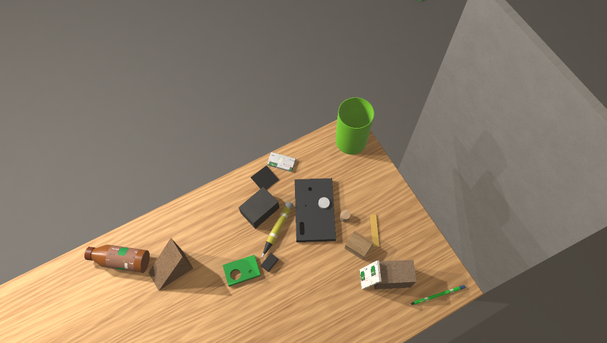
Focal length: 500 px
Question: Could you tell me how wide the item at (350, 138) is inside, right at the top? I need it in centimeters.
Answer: About 8 centimetres

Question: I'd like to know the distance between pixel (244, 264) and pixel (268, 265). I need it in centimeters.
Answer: About 5 centimetres

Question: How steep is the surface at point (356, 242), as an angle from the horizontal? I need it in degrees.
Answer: About 0 degrees

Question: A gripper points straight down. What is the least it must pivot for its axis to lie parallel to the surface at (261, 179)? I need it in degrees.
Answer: About 90 degrees

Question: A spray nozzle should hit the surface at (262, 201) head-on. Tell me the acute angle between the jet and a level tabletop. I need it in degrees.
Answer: About 90 degrees

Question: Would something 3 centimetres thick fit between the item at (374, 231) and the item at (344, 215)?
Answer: Yep

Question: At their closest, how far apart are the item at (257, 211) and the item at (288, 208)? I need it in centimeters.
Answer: About 1 centimetre

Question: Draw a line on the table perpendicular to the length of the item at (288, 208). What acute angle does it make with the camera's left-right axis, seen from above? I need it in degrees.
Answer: About 27 degrees

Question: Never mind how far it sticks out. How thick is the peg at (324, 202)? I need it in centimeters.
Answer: About 3 centimetres

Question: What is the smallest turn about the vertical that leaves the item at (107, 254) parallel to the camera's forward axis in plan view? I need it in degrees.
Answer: About 81 degrees

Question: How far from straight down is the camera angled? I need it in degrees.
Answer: About 24 degrees

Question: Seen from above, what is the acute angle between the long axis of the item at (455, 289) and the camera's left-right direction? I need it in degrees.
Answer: About 17 degrees

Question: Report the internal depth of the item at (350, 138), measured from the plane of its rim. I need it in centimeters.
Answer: About 14 centimetres

